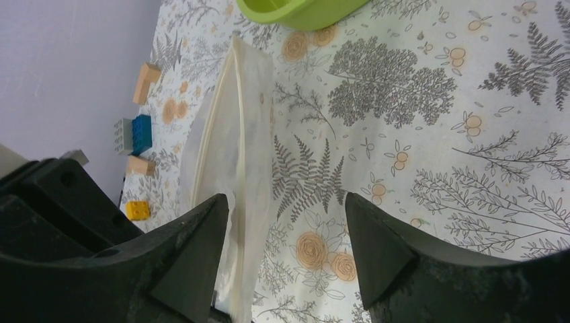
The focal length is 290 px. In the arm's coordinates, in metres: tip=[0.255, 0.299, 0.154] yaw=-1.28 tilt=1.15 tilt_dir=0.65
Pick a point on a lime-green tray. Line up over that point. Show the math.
Lime-green tray: at (305, 15)
Spot straight below the gripper: (389, 203)
Error right in the image ≈ -0.048 m
Error up in the image ≈ 0.177 m
Image right, in the arm's axes = (cos(yaw), sin(yaw)) = (cos(-1.28), sin(-1.28)) = (0.287, -0.958)
Image up, in the arm's axes = (-sin(yaw), cos(yaw)) = (0.958, 0.287)
Move = error right × image right + error up × image up = -0.048 × (0.287, -0.958) + 0.177 × (0.958, 0.287) = (0.156, 0.097) m
Goal = tip + move = (0.255, 0.299) + (0.156, 0.097) = (0.411, 0.396) m
Distance to move = √(0.156² + 0.097²) = 0.184 m
Lined up to begin with (within 0.02 m)? 0.184 ≥ 0.02, so no
